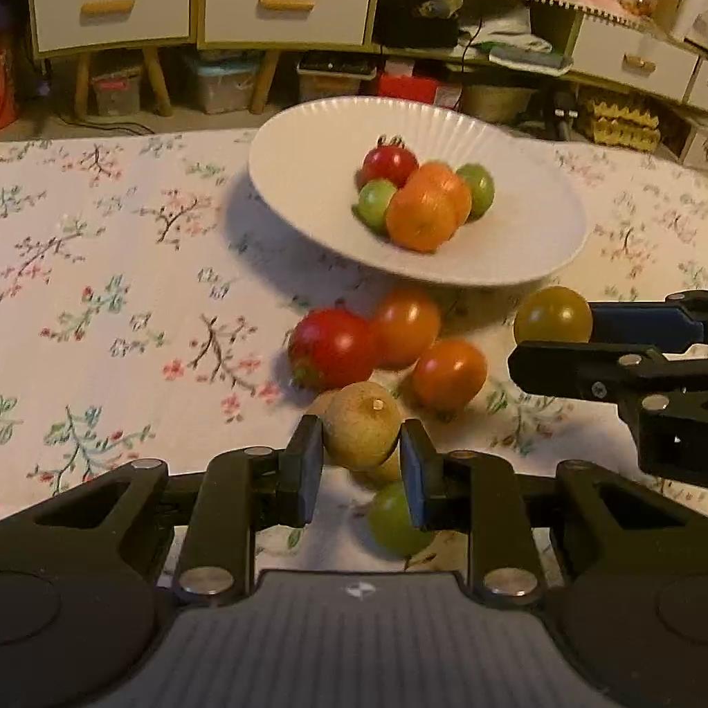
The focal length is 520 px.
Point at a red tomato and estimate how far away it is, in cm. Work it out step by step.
Location: (389, 165)
Opposite edges: (363, 160), (418, 162)
Size in pixels = √((418 - 363)² + (162 - 160)²) = 55 px
Physical size ≈ 3.5 cm
Distance from the camera = focal length · physical size / size in pixels = 520 · 3.5 / 55 = 33.1 cm
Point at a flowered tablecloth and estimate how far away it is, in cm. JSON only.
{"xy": [30, 289], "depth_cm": 23.9}
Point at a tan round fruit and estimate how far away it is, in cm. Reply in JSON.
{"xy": [363, 421], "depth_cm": 14.3}
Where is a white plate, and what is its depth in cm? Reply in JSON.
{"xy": [306, 165], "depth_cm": 31.4}
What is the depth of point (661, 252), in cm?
34.7
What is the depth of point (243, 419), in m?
0.212
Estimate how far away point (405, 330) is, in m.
0.233
